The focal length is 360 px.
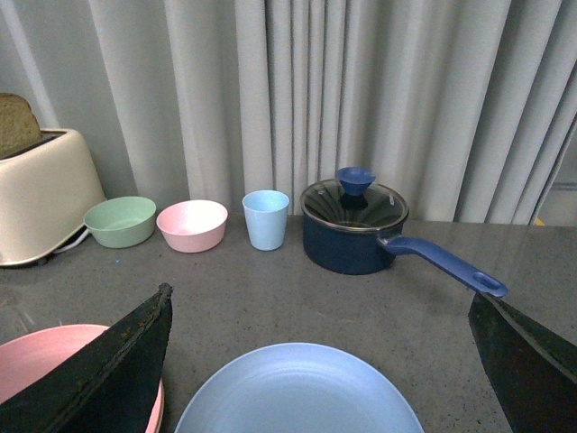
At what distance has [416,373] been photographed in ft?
1.315

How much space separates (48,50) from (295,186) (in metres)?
0.470

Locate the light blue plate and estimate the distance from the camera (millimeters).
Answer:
(297, 392), 370 millimeters

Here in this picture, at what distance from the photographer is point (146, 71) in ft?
1.981

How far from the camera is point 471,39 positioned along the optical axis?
1.760 ft

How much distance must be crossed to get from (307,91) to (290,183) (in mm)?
170

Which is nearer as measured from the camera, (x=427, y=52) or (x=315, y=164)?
(x=427, y=52)

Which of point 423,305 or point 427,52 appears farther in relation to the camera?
point 427,52

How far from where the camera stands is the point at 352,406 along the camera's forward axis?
35.6 centimetres

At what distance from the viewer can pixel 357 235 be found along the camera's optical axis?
508mm

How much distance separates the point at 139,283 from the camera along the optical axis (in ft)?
1.738

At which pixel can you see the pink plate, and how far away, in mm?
(45, 356), 389 mm

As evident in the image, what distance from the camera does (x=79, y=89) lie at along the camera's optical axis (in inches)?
24.87

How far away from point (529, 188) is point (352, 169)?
35.4 cm

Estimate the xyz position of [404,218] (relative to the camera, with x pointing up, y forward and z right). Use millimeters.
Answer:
(3, 529, 170)

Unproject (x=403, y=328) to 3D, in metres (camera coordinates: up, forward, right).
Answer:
(-0.138, 0.457, 0.146)

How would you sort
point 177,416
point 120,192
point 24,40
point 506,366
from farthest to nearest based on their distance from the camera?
point 120,192, point 24,40, point 177,416, point 506,366

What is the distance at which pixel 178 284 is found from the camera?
528 mm

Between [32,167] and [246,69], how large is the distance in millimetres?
355
